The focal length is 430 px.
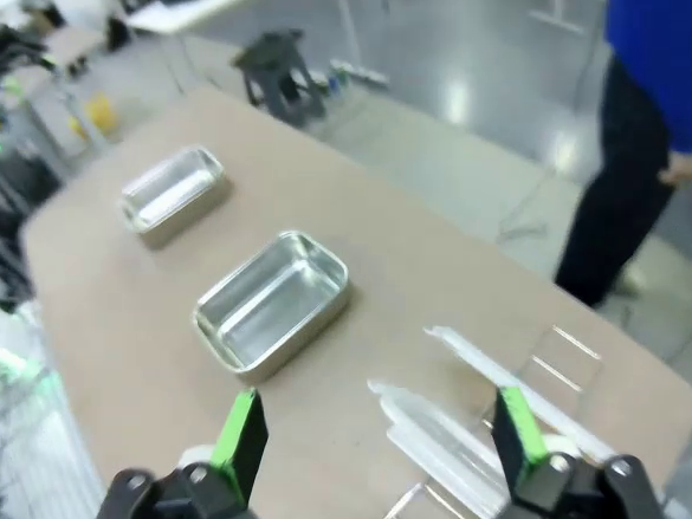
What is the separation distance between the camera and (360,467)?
420mm

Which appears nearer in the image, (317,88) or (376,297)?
(376,297)

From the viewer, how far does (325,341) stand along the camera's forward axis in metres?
0.518

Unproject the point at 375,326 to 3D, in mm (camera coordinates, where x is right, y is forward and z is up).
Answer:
(36, 516, -82)

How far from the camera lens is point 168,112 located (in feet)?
3.096

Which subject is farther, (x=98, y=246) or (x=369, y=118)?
(x=369, y=118)

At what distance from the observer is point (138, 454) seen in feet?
1.540

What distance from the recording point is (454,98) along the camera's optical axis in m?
2.202

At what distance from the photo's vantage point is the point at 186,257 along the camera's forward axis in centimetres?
65.0

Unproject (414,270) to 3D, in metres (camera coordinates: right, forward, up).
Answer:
(0.089, 0.555, -0.014)

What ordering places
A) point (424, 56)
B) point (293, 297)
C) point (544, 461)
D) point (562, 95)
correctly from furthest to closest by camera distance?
1. point (424, 56)
2. point (562, 95)
3. point (293, 297)
4. point (544, 461)

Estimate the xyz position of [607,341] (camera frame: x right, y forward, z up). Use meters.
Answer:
(0.311, 0.440, -0.096)

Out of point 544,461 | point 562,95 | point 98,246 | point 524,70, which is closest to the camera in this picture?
point 544,461

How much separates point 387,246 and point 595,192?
24.25 inches

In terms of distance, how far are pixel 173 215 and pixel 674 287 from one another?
1.678 metres

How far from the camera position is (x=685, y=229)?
1.429 meters

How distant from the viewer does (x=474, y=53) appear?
2435 mm

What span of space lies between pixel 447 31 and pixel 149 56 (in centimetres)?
270.1

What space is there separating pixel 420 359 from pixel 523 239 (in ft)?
4.298

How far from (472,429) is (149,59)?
162.24 inches

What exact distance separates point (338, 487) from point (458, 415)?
150 millimetres

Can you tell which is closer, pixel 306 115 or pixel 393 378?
pixel 393 378

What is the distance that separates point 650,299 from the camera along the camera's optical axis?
130.9 cm
